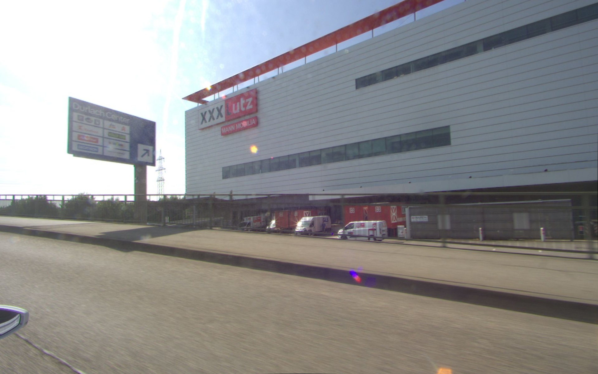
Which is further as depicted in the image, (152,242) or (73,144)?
(73,144)

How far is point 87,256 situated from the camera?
7218 millimetres

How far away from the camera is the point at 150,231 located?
400 inches

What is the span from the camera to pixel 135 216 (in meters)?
13.2

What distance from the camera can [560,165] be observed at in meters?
32.0

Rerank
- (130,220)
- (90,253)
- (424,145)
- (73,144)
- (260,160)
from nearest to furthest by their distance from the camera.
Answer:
(90,253) < (73,144) < (130,220) < (424,145) < (260,160)

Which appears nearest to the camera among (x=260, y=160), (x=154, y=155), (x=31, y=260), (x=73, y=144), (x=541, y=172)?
(x=31, y=260)

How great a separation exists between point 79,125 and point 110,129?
1115mm

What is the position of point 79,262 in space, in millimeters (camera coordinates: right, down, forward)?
(-4775, 1457, 6635)

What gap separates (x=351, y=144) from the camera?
46.4 meters

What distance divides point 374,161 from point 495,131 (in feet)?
49.4

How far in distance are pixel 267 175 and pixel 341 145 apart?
15855mm

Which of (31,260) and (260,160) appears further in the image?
(260,160)

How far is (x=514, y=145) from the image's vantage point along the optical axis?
113ft

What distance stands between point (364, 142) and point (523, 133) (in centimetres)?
1915

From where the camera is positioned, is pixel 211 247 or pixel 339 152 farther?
pixel 339 152

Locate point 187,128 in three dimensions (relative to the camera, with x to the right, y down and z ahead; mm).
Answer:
(-26401, -14529, 72549)

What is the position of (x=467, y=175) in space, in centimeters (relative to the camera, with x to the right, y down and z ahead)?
(2044, -204, 3708)

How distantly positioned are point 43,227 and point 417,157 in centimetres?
3921

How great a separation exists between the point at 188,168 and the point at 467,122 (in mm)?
58128

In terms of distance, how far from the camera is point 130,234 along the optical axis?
30.9 feet

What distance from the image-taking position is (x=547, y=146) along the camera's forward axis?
32.7 m

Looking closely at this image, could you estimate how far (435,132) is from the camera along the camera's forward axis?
1587 inches
